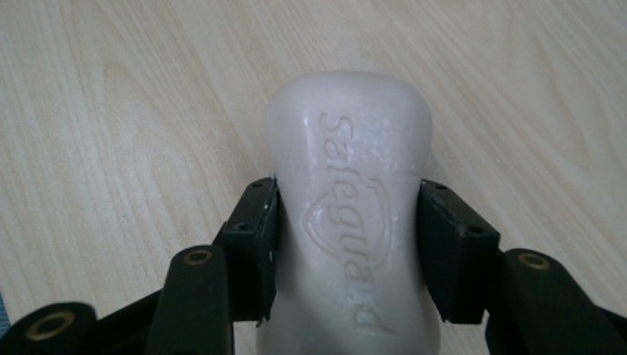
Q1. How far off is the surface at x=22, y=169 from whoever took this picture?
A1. Its depth is about 0.133 m.

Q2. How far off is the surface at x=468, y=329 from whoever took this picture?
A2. Its depth is about 0.116 m.

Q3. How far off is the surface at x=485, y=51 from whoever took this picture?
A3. Its depth is about 0.157 m.

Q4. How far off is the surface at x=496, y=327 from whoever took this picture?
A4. Its depth is about 0.065 m.

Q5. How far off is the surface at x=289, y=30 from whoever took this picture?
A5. Its depth is about 0.154 m.

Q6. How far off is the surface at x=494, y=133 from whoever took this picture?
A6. Its depth is about 0.148 m.

